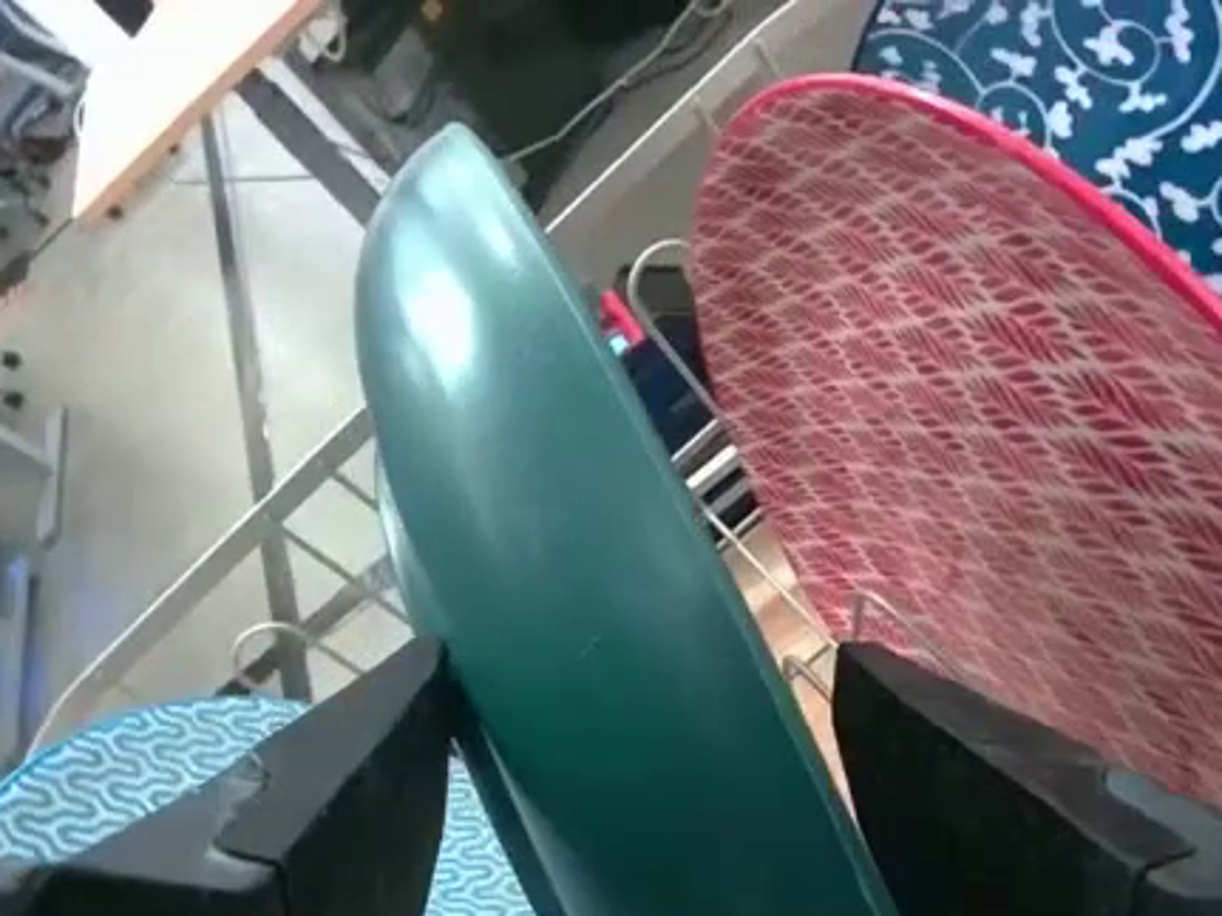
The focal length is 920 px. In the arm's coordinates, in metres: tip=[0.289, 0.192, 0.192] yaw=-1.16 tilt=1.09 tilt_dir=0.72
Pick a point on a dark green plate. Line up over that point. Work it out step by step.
Dark green plate: at (585, 611)
Going straight down, the gripper lands at: (649, 679)
Gap right in the image ~ 0.007 m, after correcting for the viewing angle (in raw pixels, the point is left of the landing spot)
Gap up in the image ~ -0.007 m, after correcting for the viewing angle (in raw pixels, the point is above the landing spot)
Image right, in the arm's axes = (cos(yaw), sin(yaw)) = (cos(-1.16), sin(-1.16)) = (0.399, -0.917)
Image up, in the arm's axes = (-sin(yaw), cos(yaw)) = (0.917, 0.399)
Move = gap right * image right + gap up * image up = 0.007 * (0.399, -0.917) + (-0.007) * (0.917, 0.399) = (-0.004, -0.009) m
New position = tip + move = (0.289, 0.192) + (-0.004, -0.009) = (0.285, 0.183) m
Distance to move = sqrt((-0.004)**2 + (-0.009)**2) = 0.010 m
Lined up before the move (within 0.02 m)? 0.010 < 0.02, so yes
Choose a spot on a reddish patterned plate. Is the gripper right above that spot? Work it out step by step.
Reddish patterned plate: at (1010, 426)
Going straight down, the gripper lands at: (649, 679)
Gap right in the image ~ 0.050 m
Gap up in the image ~ 0.068 m
Image right, in the arm's axes = (cos(yaw), sin(yaw)) = (cos(-1.16), sin(-1.16)) = (0.399, -0.917)
Image up, in the arm's axes = (-sin(yaw), cos(yaw)) = (0.917, 0.399)
Move = gap right * image right + gap up * image up = 0.050 * (0.399, -0.917) + 0.068 * (0.917, 0.399) = (0.082, -0.019) m
New position = tip + move = (0.289, 0.192) + (0.082, -0.019) = (0.371, 0.173) m
Distance to move = sqrt(0.082**2 + (-0.019)**2) = 0.084 m
Lined up (within 0.02 m)? 0.084 >= 0.02, so no
